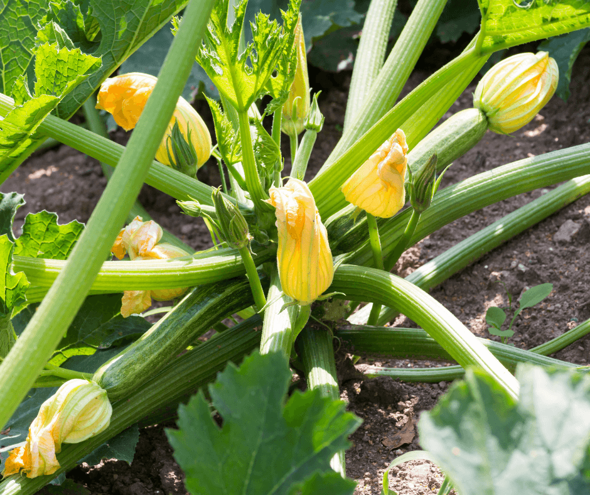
Estimate the camera's range to the dark green zucchini seen at (172,335). (Unit: centimeters) Answer: About 78.9 cm
Could you estimate how far the thick green stem seen at (422,316) is from the camera? (Unit: centimeters) Answer: About 71.3 cm
What depth would a depth sensor at the camera report for the closed flower bud seen at (301,242)? (Unit: centimeters) Answer: About 68.5 cm
Is the spot at (572,234) farther from the camera than the spot at (9,401), or is it the other way around? Answer: The spot at (572,234)
Need depth of the spot at (558,294) from the camera. (Unit: centimeters) Answer: About 93.5 cm
